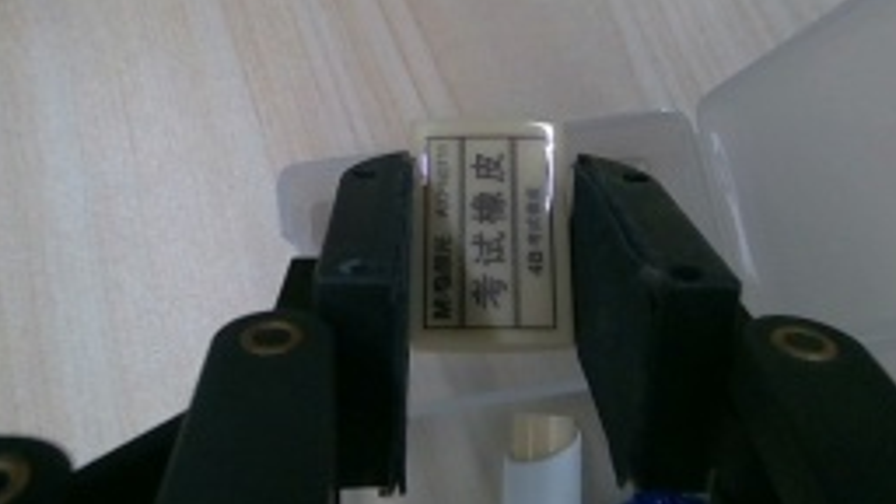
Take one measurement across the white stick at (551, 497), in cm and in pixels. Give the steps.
Actual span ~ 1.2 cm
Edges: (502, 497), (579, 497)
Span in the image = 579 - 502 = 77 px
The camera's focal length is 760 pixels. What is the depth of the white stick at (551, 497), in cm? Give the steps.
Distance = focal length * actual span / span in the image = 760 * 1.2 / 77 = 11.8 cm
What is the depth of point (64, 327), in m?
0.14
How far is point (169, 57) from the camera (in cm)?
15.7
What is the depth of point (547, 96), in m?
0.15
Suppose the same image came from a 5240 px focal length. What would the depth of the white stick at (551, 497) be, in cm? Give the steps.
Distance = focal length * actual span / span in the image = 5240 * 1.2 / 77 = 81.7 cm
